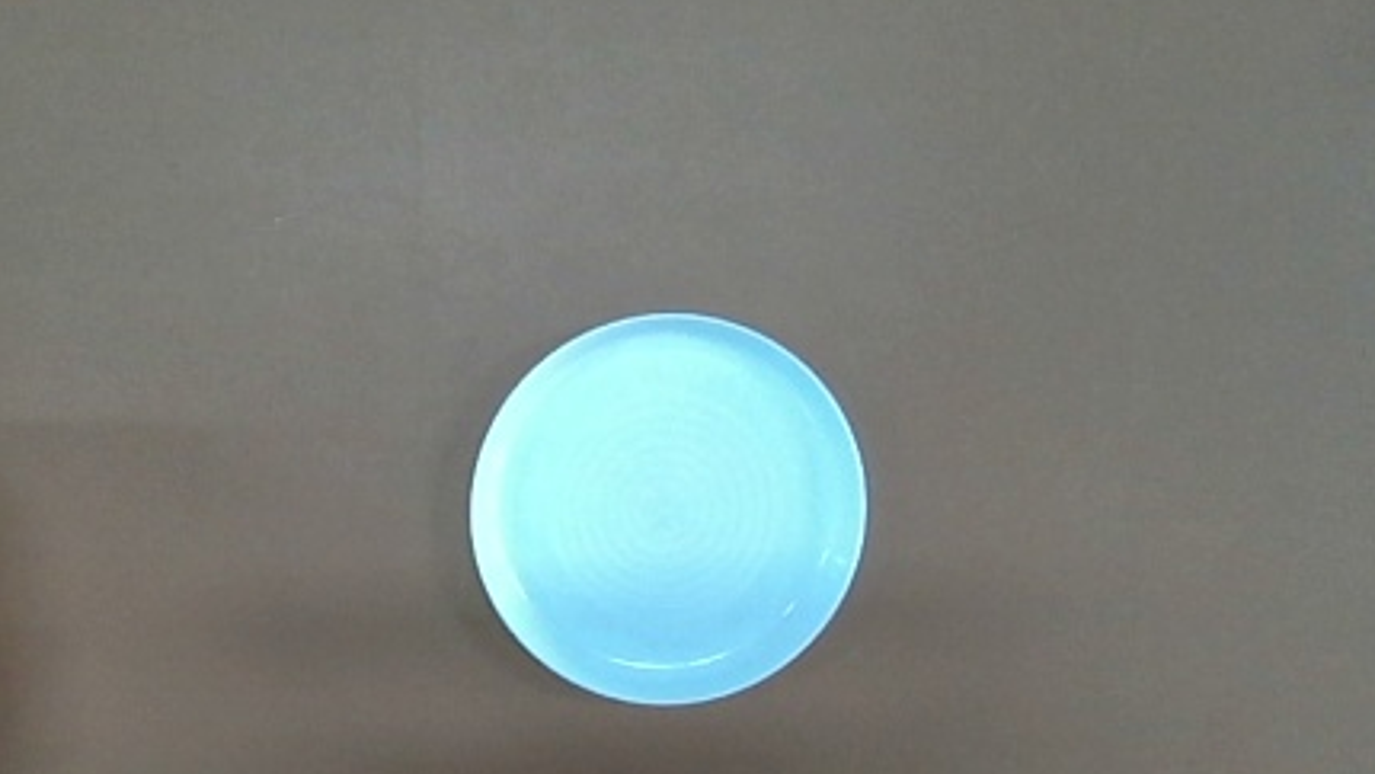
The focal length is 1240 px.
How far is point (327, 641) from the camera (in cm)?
61.1
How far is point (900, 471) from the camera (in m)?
0.592
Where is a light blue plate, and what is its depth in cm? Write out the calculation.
Location: (673, 487)
Edge pixels: (530, 648), (808, 370)
Size in the image = sqrt((808 - 530)^2 + (648 - 370)^2) = 393 px
Actual size ≈ 18.3 cm
Distance = focal length * actual size / size in the image = 1240 * 18.3 / 393 = 57.7 cm
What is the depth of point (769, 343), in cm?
56.7
